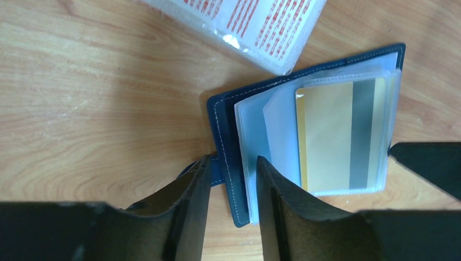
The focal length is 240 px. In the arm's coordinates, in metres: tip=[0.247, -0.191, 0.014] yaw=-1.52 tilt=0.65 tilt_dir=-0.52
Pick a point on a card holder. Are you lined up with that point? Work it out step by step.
Card holder: pixel (228, 169)
Spot straight below the gripper: (230, 158)
Offset right in the picture ≈ -0.001 m
Offset up in the picture ≈ -0.009 m
Picture right, in the arm's axes = (cos(yaw), sin(yaw)) = (cos(-1.52), sin(-1.52)) = (0.051, -0.999)
Picture up, in the arm's axes = (-sin(yaw), cos(yaw)) = (0.999, 0.051)
Move = offset right × picture right + offset up × picture up = -0.001 × (0.051, -0.999) + (-0.009) × (0.999, 0.051) = (-0.009, 0.001) m
New position = tip + move = (0.247, -0.191) + (-0.009, 0.001) = (0.238, -0.190) m
Distance to move = √((-0.009)² + 0.001²) = 0.009 m
Lined up (within 0.02 m)? 0.009 < 0.02, so yes
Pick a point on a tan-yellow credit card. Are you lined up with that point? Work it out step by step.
Tan-yellow credit card: pixel (340, 108)
Spot straight below the gripper: (230, 158)
Offset right in the picture ≈ 0.068 m
Offset up in the picture ≈ 0.032 m
Picture right, in the arm's axes = (cos(yaw), sin(yaw)) = (cos(-1.52), sin(-1.52)) = (0.051, -0.999)
Picture up, in the arm's axes = (-sin(yaw), cos(yaw)) = (0.999, 0.051)
Move = offset right × picture right + offset up × picture up = 0.068 × (0.051, -0.999) + 0.032 × (0.999, 0.051) = (0.035, -0.066) m
New position = tip + move = (0.247, -0.191) + (0.035, -0.066) = (0.282, -0.257) m
Distance to move = √(0.035² + (-0.066)²) = 0.075 m
Lined up (within 0.02 m)? 0.075 ≥ 0.02, so no
